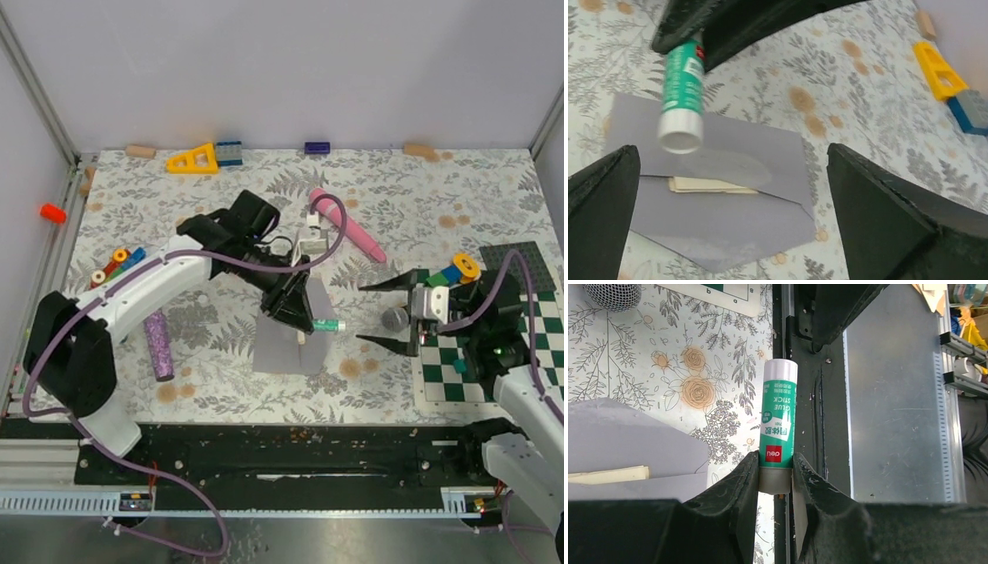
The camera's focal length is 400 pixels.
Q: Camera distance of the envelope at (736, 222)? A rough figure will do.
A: The z-distance from the camera to the envelope at (736, 222) is 37 cm.
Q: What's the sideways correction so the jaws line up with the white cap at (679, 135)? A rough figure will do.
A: The left/right displacement of the white cap at (679, 135) relative to the tool tip is 2 cm left.
